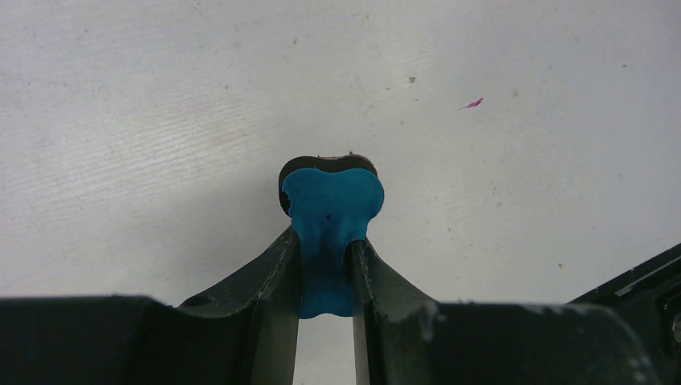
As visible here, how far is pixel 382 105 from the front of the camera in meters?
0.24

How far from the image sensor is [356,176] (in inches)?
4.76

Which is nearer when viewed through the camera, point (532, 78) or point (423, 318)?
point (423, 318)

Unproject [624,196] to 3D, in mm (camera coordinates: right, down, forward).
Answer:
(271, -1, 325)

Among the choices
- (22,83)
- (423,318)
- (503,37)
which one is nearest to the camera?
(423,318)

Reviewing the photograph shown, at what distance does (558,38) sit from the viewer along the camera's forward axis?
286 mm

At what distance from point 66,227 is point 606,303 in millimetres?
436

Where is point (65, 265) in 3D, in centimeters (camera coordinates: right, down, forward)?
(-14.9, 3.8, 18.7)

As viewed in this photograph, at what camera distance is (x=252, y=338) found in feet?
0.23

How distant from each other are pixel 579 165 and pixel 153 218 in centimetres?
33.8

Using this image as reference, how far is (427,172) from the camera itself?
0.836 feet

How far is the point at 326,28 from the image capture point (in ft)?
0.73

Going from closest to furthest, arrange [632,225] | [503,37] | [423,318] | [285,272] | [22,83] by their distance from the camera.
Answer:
[423,318]
[285,272]
[22,83]
[503,37]
[632,225]

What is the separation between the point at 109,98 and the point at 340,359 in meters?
0.22

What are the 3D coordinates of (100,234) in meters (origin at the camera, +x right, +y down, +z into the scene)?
(-0.132, 0.021, 0.192)

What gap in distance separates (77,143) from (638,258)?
1.548ft

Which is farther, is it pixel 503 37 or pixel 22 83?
pixel 503 37

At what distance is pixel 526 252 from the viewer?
29.1cm

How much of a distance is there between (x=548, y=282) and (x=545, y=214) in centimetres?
6.1

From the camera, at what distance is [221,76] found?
0.21 m

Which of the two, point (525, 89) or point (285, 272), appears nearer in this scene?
point (285, 272)

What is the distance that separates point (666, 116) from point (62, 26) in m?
0.49

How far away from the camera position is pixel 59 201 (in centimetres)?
18.4
